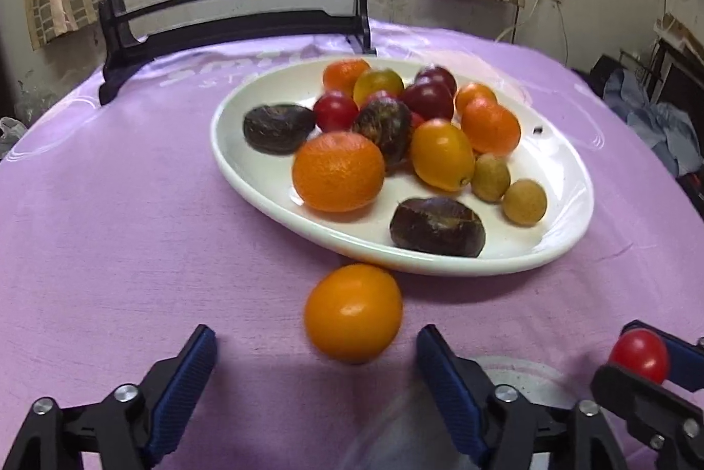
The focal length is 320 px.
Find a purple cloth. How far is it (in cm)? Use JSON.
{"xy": [104, 229], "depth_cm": 16.6}
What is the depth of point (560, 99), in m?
0.285
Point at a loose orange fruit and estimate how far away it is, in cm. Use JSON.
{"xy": [352, 312], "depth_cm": 10.4}
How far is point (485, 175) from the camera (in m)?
0.153
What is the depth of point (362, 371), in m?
0.118
